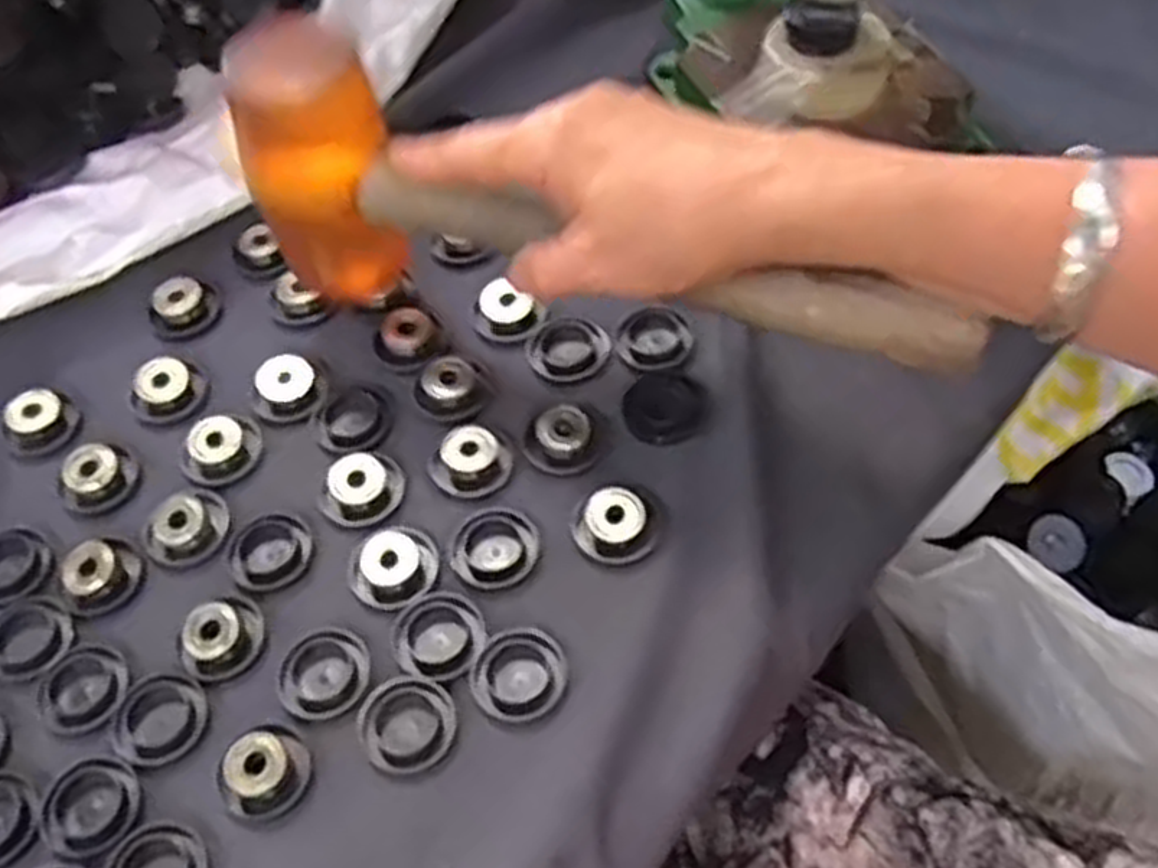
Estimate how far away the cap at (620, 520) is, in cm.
43.9
